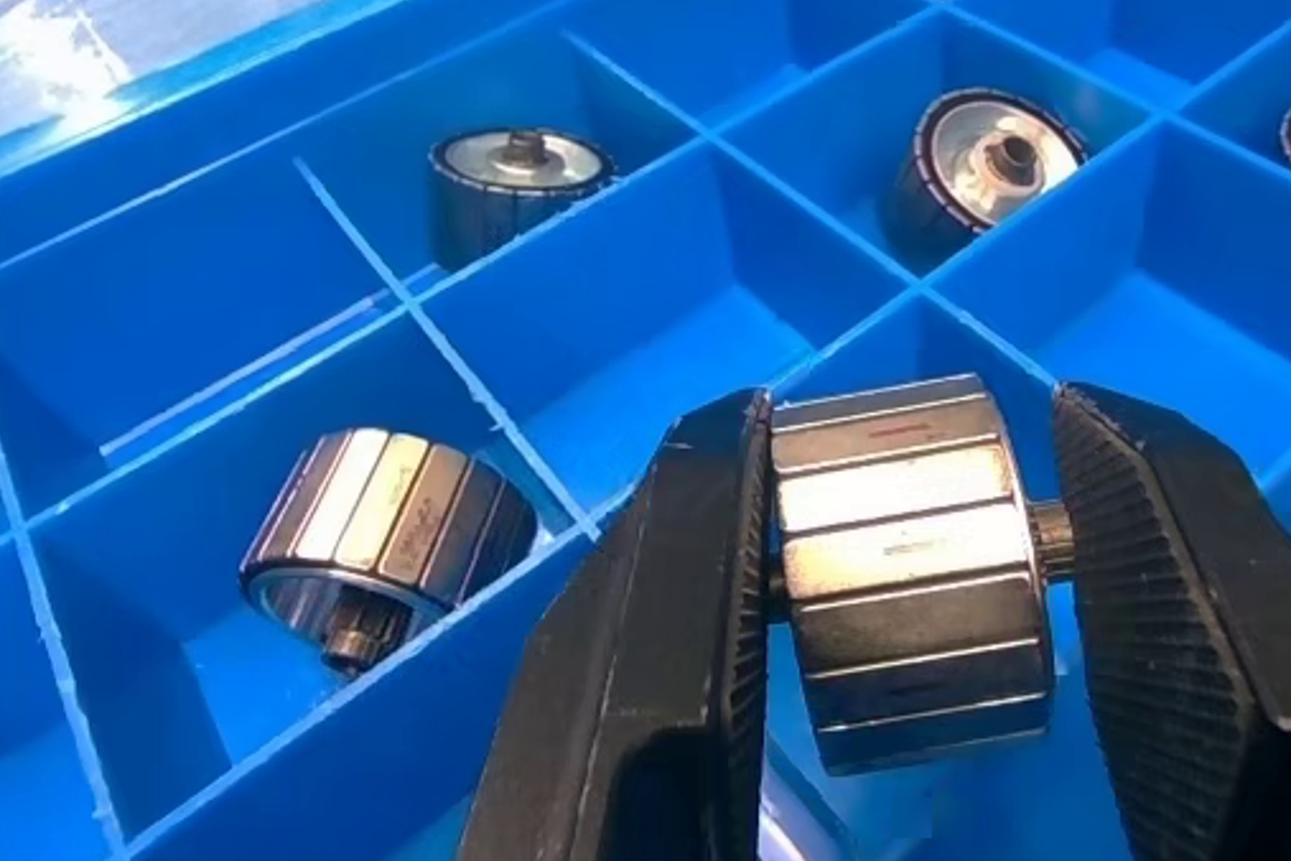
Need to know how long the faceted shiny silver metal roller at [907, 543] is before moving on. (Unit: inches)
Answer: Approx. 1.3 in.
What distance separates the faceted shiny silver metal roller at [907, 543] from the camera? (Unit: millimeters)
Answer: Approx. 87 mm.
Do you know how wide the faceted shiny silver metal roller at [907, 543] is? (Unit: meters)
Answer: Approx. 0.022 m.
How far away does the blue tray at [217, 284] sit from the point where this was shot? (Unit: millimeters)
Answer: Approx. 167 mm.
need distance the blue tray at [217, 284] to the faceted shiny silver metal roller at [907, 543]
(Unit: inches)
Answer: Approx. 5.3 in.
